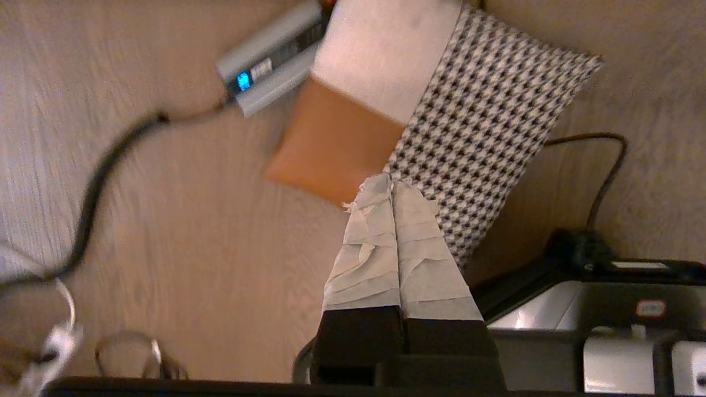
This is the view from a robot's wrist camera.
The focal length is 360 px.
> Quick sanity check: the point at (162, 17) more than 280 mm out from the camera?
yep
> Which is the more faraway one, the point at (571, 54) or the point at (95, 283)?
point at (95, 283)
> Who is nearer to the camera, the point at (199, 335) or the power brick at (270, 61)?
power brick at (270, 61)
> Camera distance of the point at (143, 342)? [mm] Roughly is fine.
887
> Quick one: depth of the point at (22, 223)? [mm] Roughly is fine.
821
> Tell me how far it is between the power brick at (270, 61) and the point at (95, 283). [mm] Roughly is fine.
680
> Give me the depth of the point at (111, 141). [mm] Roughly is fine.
749
